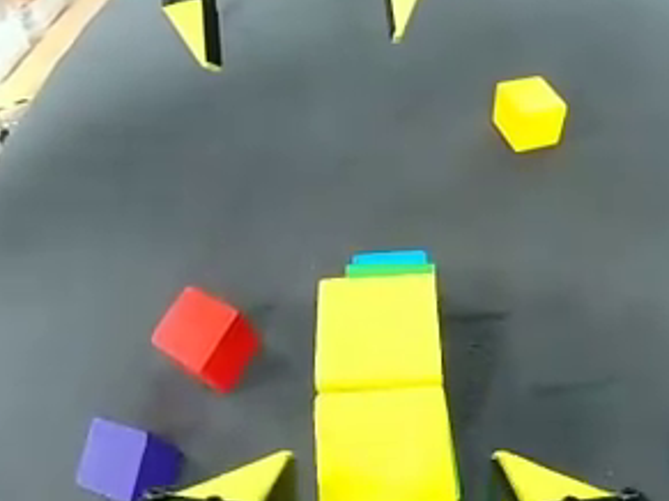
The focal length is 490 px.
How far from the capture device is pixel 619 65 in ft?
0.984

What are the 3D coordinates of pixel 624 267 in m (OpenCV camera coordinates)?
(0.142, 0.007, 0.210)

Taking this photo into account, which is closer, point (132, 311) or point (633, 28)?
point (132, 311)

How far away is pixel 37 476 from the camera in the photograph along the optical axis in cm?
19.5

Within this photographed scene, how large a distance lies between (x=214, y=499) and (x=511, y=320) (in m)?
0.162

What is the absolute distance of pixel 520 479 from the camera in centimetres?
8.6

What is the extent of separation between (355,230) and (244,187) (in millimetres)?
74

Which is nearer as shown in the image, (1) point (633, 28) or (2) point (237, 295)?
(2) point (237, 295)

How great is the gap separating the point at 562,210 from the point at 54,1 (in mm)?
3485

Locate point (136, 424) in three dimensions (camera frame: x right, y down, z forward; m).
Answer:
(-0.095, 0.079, 0.205)

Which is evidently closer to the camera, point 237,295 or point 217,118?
point 237,295

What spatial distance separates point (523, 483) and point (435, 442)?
0.071 ft

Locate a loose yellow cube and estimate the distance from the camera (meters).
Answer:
(529, 113), 0.239 meters

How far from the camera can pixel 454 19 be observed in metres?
0.352

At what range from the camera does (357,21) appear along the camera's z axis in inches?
14.33

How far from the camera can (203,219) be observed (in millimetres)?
267

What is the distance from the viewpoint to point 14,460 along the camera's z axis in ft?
0.661

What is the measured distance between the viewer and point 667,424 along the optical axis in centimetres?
16.4
